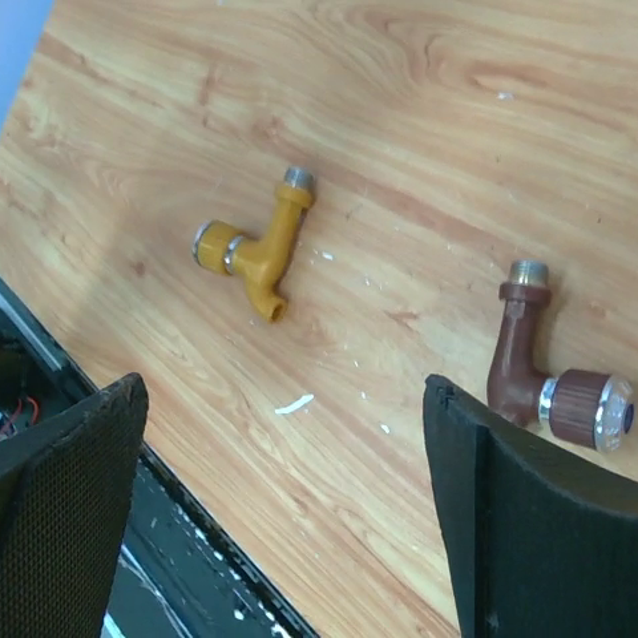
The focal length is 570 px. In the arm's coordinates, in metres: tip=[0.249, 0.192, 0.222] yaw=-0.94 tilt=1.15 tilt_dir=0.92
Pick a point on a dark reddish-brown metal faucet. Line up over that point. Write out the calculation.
Dark reddish-brown metal faucet: at (578, 402)
Going straight down, the gripper lands at: (500, 414)
Gap right in the image ~ 0.047 m
Gap up in the image ~ 0.004 m
Image right, in the arm's axes = (cos(yaw), sin(yaw)) = (cos(-0.94), sin(-0.94)) = (0.590, -0.808)
Image up, in the arm's axes = (-sin(yaw), cos(yaw)) = (0.808, 0.590)
Move = gap right * image right + gap up * image up = 0.047 * (0.590, -0.808) + 0.004 * (0.808, 0.590) = (0.031, -0.036) m
New position = tip + move = (0.249, 0.192) + (0.031, -0.036) = (0.280, 0.156) m
Distance to move = sqrt(0.031**2 + (-0.036)**2) = 0.048 m
Already lined up (within 0.02 m)? 0.048 >= 0.02, so no
